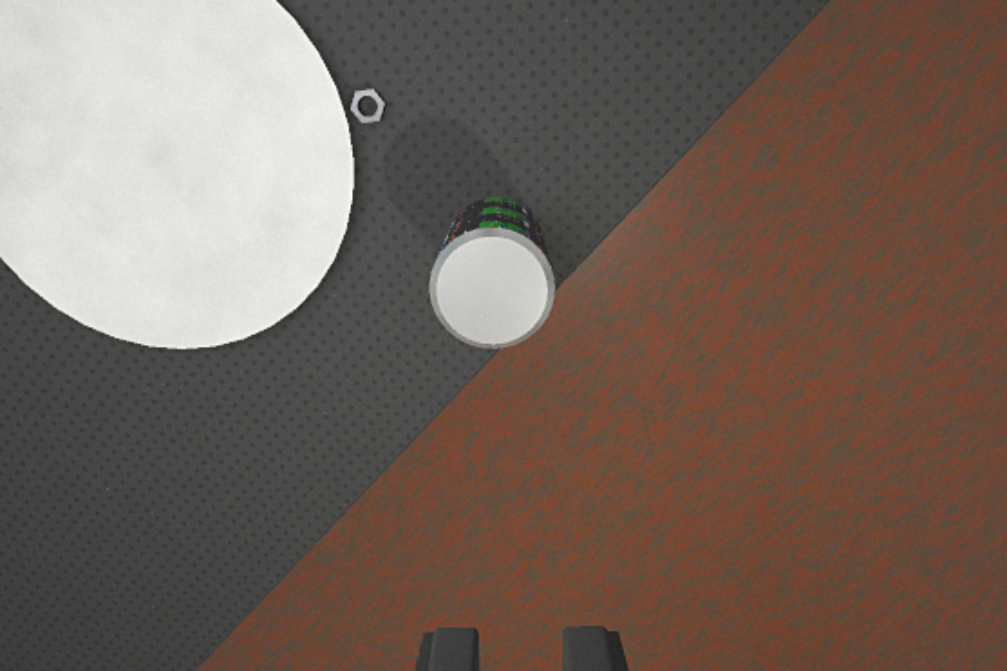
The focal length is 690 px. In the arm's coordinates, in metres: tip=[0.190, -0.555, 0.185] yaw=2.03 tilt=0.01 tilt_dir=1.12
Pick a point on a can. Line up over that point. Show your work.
Can: pixel (492, 275)
Where the gripper would land: (512, 295)
Error right in the picture ≈ -0.010 m
Error up in the picture ≈ 0.011 m
Picture right, in the arm's axes = (cos(yaw), sin(yaw)) = (cos(2.03), sin(2.03)) = (-0.443, 0.896)
Picture up, in the arm's axes = (-sin(yaw), cos(yaw)) = (-0.896, -0.443)
Move = error right · picture right + error up · picture up = -0.010 · (-0.443, 0.896) + 0.011 · (-0.896, -0.443) = (-0.005, -0.014) m
New position = tip + move = (0.190, -0.555) + (-0.005, -0.014) = (0.185, -0.569) m
Distance to move = √((-0.005)² + (-0.014)²) = 0.015 m
Lined up before the move (within 0.02 m)? 0.015 < 0.02, so yes
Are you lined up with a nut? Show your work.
Nut: pixel (358, 109)
Where the gripper would land: (512, 295)
Error right in the picture ≈ -0.096 m
Error up in the picture ≈ 0.092 m
Picture right, in the arm's axes = (cos(yaw), sin(yaw)) = (cos(2.03), sin(2.03)) = (-0.443, 0.896)
Picture up, in the arm's axes = (-sin(yaw), cos(yaw)) = (-0.896, -0.443)
Move = error right · picture right + error up · picture up = -0.096 · (-0.443, 0.896) + 0.092 · (-0.896, -0.443) = (-0.040, -0.127) m
New position = tip + move = (0.190, -0.555) + (-0.040, -0.127) = (0.150, -0.682) m
Distance to move = √((-0.040)² + (-0.127)²) = 0.133 m
Lined up (within 0.02 m)? 0.133 ≥ 0.02, so no
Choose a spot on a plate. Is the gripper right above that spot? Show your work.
Plate: pixel (149, 140)
Where the gripper would land: (512, 295)
Error right in the picture ≈ -0.234 m
Error up in the picture ≈ 0.075 m
Picture right, in the arm's axes = (cos(yaw), sin(yaw)) = (cos(2.03), sin(2.03)) = (-0.443, 0.896)
Picture up, in the arm's axes = (-sin(yaw), cos(yaw)) = (-0.896, -0.443)
Move = error right · picture right + error up · picture up = -0.234 · (-0.443, 0.896) + 0.075 · (-0.896, -0.443) = (0.036, -0.243) m
New position = tip + move = (0.190, -0.555) + (0.036, -0.243) = (0.226, -0.798) m
Distance to move = √(0.036² + (-0.243)²) = 0.246 m
Lined up (within 0.02 m)? 0.246 ≥ 0.02, so no
